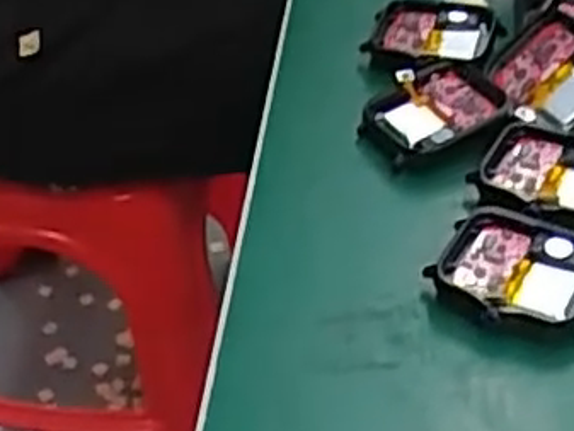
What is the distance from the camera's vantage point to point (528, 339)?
310mm

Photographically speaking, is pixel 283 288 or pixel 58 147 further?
pixel 58 147

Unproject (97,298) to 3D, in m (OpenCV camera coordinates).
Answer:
(-0.222, 0.098, 1.274)

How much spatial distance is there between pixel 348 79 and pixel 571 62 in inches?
3.12

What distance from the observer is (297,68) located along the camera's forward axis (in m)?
0.414

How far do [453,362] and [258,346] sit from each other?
0.184 feet

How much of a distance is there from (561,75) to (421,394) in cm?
13.2

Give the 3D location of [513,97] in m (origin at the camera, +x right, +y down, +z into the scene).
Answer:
(0.077, -0.040, 0.377)

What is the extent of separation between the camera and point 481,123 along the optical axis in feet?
1.203

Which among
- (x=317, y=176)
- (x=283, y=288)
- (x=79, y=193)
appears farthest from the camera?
(x=79, y=193)

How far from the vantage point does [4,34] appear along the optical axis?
2.384ft

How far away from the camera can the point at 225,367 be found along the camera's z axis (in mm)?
311

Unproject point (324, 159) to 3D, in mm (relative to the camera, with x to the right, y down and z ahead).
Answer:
(13, -19, 377)

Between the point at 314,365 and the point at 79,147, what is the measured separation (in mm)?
505

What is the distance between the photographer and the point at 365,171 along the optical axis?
0.370 metres

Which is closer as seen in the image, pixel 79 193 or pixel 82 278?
pixel 79 193

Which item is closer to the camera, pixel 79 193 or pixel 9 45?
pixel 9 45

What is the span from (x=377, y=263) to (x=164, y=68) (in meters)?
0.445

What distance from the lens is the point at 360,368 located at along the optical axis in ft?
1.018

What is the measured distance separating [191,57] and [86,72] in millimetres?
74

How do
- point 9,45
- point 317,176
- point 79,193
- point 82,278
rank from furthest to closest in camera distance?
point 82,278 > point 79,193 > point 9,45 > point 317,176

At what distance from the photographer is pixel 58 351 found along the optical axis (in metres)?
1.243

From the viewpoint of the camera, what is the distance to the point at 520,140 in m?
0.360
